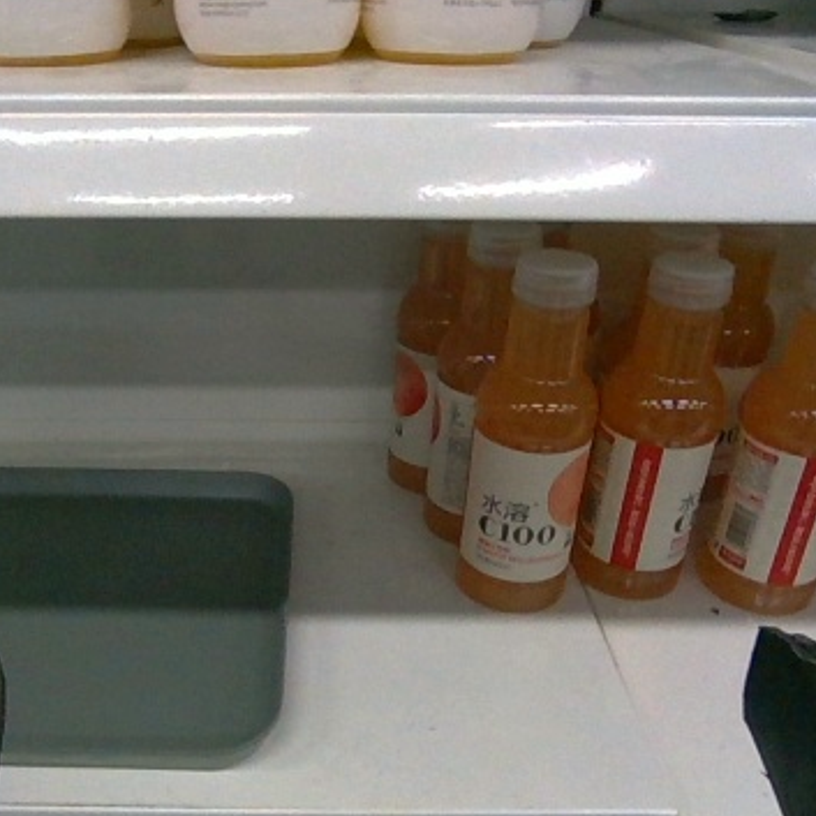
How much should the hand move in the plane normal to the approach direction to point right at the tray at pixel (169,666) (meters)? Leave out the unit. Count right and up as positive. (-0.074, -0.260)
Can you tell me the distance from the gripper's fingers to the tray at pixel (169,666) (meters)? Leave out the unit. 0.392
